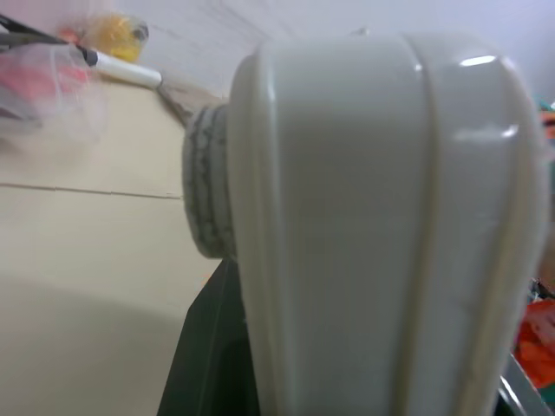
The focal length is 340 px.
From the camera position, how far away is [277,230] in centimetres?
5.2

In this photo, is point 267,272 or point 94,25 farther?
point 94,25

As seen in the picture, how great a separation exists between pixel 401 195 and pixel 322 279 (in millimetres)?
18

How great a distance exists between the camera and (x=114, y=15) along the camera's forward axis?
588mm

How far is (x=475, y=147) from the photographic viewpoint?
0.162 feet

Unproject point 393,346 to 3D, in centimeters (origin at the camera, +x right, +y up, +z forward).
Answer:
(1.9, -2.3, 5.7)

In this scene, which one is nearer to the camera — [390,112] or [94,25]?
[390,112]

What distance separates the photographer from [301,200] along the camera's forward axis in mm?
52

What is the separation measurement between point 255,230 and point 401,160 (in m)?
0.024

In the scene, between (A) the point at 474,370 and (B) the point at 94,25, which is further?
(B) the point at 94,25

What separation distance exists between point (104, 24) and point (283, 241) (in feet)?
2.238

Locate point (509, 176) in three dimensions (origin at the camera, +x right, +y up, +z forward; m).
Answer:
(0.034, 0.005, 0.050)

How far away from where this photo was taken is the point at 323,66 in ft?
0.180

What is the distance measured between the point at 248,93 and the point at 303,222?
0.022 metres

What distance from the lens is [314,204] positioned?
0.052 meters

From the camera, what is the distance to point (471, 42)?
0.183 ft

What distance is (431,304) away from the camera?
0.054 m

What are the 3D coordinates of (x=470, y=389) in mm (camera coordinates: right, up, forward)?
(33, -30, 57)

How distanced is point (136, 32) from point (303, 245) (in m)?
0.690

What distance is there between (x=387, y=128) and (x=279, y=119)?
0.052 ft

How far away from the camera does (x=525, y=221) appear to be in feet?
0.166
